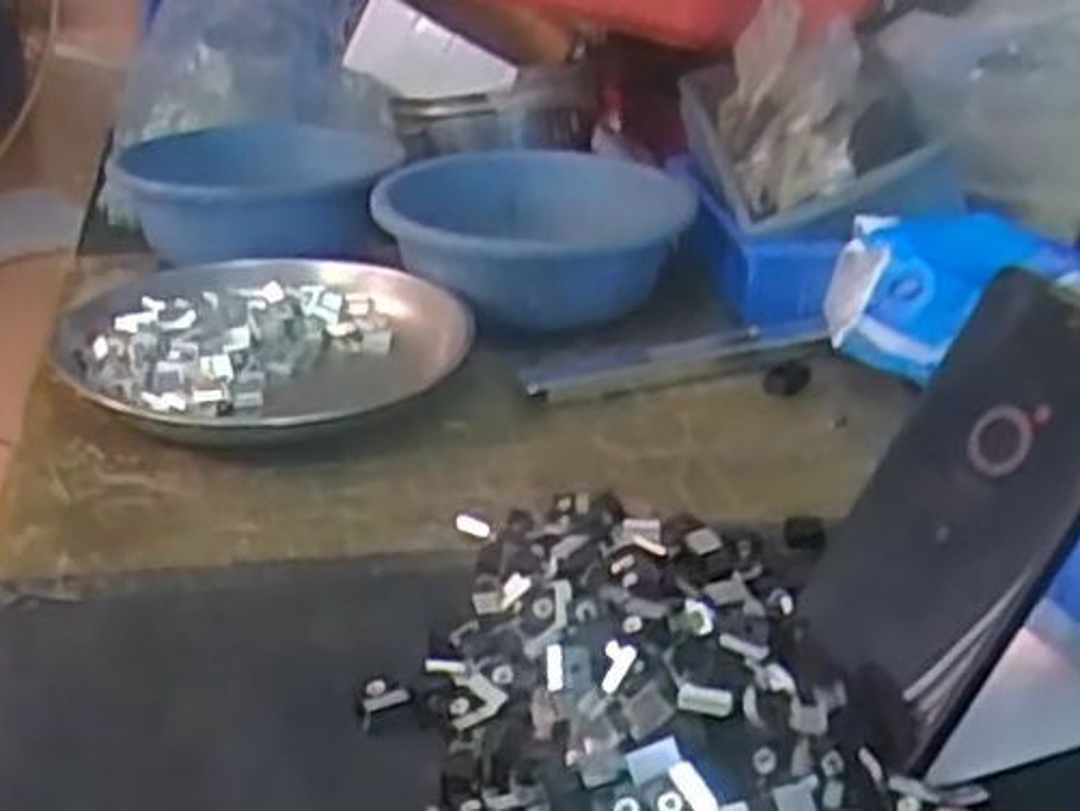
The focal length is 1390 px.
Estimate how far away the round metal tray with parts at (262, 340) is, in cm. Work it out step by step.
Opposite edges: (49, 359), (474, 334)
Actual span ≈ 24.0 cm
Span in pixels = √((474 − 49)² + (359 − 334)²) = 426 px
Depth = focal length × actual span ÷ span in pixels = 1390 × 24.0 ÷ 426 = 78.3 cm
